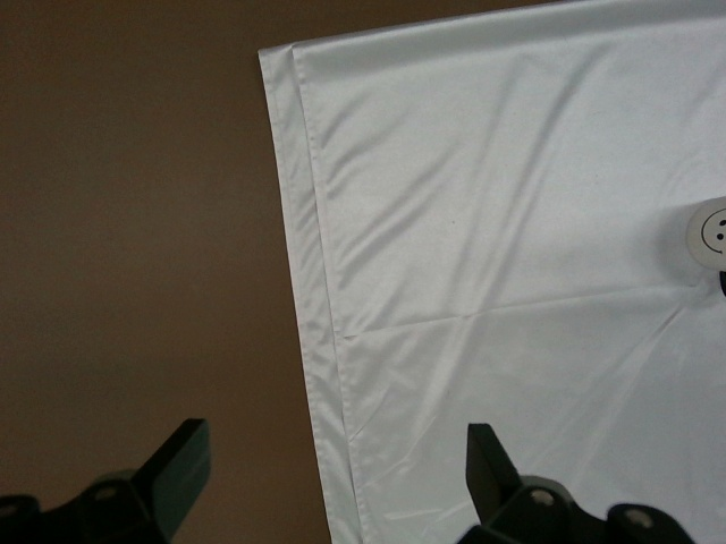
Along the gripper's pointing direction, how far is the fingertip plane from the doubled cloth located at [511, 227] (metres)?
0.372
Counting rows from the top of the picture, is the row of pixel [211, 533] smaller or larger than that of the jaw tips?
larger
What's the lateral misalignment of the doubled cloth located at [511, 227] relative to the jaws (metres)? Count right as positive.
0.183
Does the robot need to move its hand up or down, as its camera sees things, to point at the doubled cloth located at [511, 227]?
up
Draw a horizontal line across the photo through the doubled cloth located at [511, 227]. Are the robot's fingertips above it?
no
